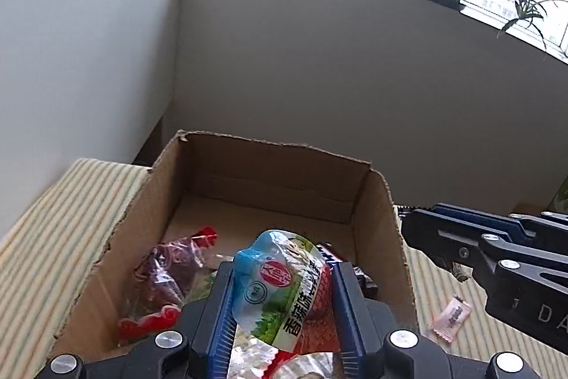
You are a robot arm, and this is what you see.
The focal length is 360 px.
Question: Width of the thing at 279,294 please. (in centimeters)
Answer: 3.0 centimetres

Question: Is it the cardboard box at 368,201 or the thing at 279,294 that's farther from the camera?
Answer: the cardboard box

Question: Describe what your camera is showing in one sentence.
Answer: A black gripper holds a colorful snack packet over an open cardboard box with other wrapped items in it, on a striped cloth, with another black gripper at the right.

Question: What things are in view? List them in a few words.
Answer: Cardboard box, snack packets, striped cloth, black grippers, plant leaves

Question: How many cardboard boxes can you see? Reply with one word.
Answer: One

